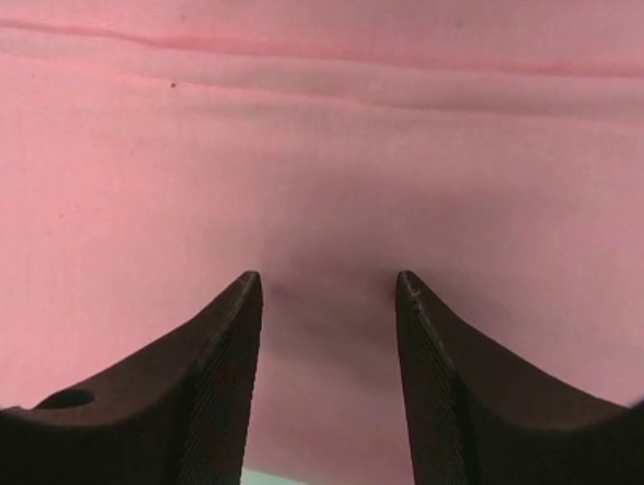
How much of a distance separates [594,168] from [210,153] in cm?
9.0

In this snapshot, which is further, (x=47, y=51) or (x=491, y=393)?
(x=47, y=51)

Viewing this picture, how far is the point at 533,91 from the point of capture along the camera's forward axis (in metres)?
0.130

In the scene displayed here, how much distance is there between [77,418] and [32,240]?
12.4 cm

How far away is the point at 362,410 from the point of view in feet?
0.560

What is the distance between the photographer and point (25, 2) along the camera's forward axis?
14.9 cm

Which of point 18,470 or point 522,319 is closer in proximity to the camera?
point 18,470

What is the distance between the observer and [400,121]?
0.461 ft

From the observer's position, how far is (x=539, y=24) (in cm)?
12.4

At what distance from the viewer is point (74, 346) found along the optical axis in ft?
0.605

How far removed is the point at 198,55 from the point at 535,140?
0.080m

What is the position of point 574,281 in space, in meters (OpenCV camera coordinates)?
(0.060, 0.009, 0.145)

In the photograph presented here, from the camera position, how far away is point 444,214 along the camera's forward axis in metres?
0.147

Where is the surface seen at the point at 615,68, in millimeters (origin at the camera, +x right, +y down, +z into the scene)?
(61, -36, 124)

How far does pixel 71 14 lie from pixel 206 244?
0.065m

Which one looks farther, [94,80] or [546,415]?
[94,80]

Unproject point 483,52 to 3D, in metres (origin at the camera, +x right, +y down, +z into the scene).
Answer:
(0.035, -0.041, 0.130)

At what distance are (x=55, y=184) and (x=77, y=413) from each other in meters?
0.114

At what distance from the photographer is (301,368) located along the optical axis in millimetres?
170

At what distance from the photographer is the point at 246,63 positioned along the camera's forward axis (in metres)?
0.143

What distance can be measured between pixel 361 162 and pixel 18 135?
3.62 inches

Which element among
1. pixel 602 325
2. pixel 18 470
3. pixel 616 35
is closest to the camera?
pixel 18 470

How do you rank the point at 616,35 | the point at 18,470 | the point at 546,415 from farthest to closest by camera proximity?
the point at 616,35 > the point at 546,415 > the point at 18,470
